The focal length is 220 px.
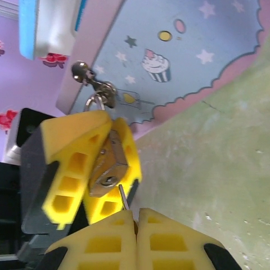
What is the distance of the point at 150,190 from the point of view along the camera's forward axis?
0.955ft

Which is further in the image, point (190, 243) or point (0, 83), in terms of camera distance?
point (0, 83)

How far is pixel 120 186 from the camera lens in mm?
129

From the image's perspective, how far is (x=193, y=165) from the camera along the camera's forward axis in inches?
8.58

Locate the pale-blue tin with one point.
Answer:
(175, 50)

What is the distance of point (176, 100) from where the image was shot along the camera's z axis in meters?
0.130

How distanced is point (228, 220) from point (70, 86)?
16.4 cm

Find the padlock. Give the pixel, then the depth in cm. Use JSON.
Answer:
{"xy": [105, 174], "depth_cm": 11.1}

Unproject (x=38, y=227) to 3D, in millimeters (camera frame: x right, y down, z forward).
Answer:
(-48, 46, 108)

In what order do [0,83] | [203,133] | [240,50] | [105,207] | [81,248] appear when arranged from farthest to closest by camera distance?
[0,83] > [203,133] > [105,207] > [240,50] > [81,248]

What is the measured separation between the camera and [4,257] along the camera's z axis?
115mm

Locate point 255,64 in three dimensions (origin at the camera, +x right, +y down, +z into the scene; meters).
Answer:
(0.092, -0.054, 0.168)

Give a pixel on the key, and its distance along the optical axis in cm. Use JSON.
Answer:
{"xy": [123, 198], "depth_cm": 12.7}

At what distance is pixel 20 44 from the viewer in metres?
0.287

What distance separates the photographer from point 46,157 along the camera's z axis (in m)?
0.104

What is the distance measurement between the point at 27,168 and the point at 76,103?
0.077 meters

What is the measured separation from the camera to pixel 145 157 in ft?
1.032

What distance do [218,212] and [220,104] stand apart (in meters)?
0.093

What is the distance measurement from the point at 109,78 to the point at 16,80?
705 millimetres

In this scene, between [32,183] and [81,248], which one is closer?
[81,248]
